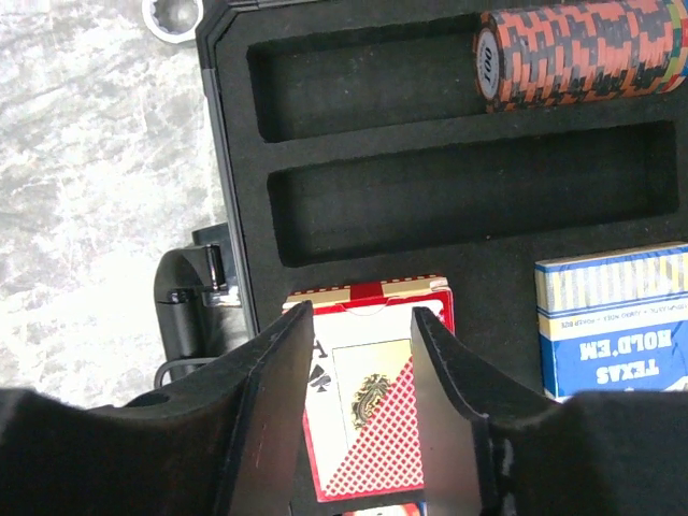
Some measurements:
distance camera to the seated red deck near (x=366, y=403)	7.6 in
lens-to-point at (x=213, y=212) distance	9.8 in
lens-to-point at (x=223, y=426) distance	2.6 in
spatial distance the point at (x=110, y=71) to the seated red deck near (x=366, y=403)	8.1 in
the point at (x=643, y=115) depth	7.3 in
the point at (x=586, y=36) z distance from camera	6.6 in
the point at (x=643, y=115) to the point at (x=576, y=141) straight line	1.1 in
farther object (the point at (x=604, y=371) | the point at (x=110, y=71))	the point at (x=110, y=71)
